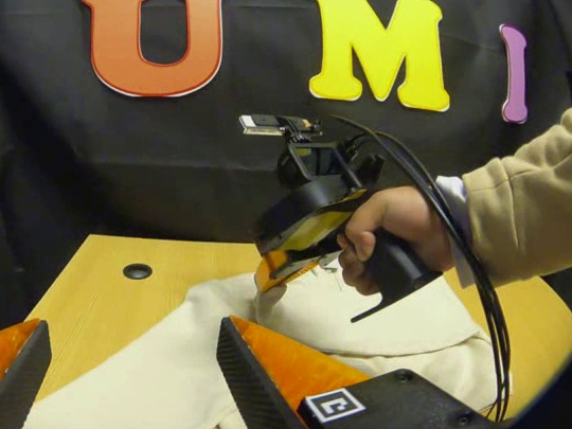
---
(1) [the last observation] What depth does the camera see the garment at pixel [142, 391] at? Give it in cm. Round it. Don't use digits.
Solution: thirty centimetres
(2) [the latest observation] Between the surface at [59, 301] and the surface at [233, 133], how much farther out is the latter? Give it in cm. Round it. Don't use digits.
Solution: twenty-one centimetres
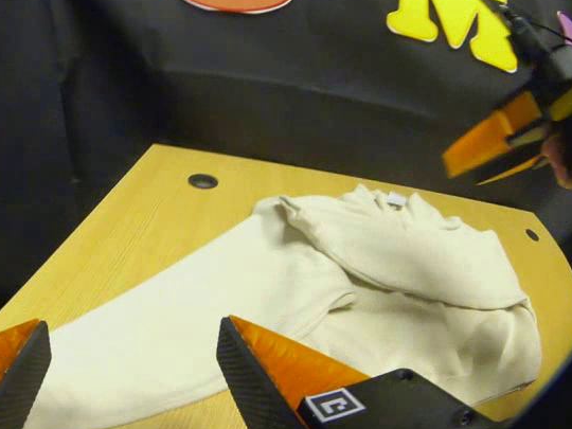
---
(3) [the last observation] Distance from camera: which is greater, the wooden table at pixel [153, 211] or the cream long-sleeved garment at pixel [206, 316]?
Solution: the wooden table
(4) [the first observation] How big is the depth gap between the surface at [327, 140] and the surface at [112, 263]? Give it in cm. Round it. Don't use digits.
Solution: ten centimetres
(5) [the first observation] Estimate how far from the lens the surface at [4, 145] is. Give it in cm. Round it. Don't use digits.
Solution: fifty-two centimetres
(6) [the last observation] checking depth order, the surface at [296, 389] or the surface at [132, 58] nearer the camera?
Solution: the surface at [296, 389]
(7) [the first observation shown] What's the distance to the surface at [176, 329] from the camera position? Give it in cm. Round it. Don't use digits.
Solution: forty-one centimetres
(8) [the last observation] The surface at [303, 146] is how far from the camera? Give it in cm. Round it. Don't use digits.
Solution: sixty-eight centimetres
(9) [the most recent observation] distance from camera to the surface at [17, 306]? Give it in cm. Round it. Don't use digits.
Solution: twenty-four centimetres
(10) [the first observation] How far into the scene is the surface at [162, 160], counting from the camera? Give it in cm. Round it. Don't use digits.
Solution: sixty-one centimetres
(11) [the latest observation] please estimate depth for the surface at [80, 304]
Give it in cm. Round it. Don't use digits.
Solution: twenty-eight centimetres
